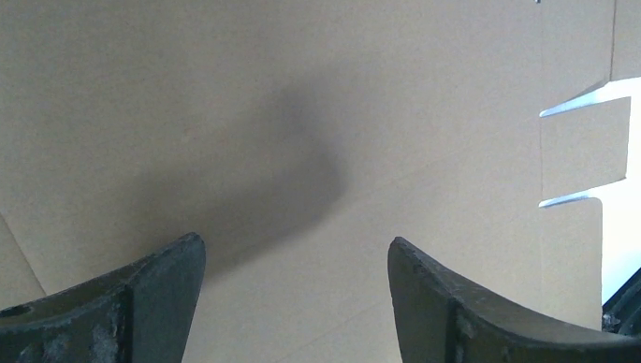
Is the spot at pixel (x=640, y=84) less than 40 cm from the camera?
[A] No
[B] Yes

B

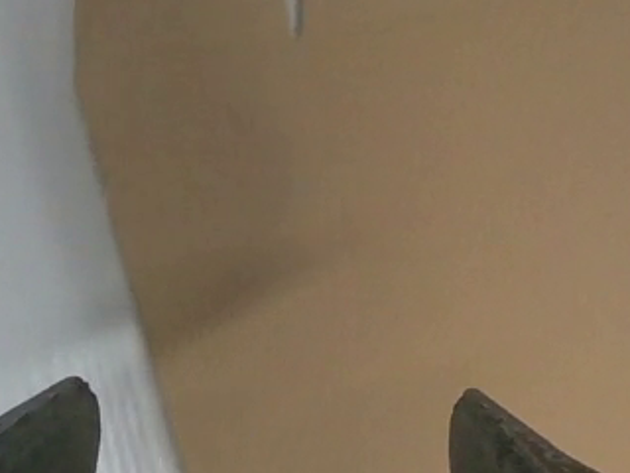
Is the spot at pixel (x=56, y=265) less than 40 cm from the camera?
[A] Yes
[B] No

A

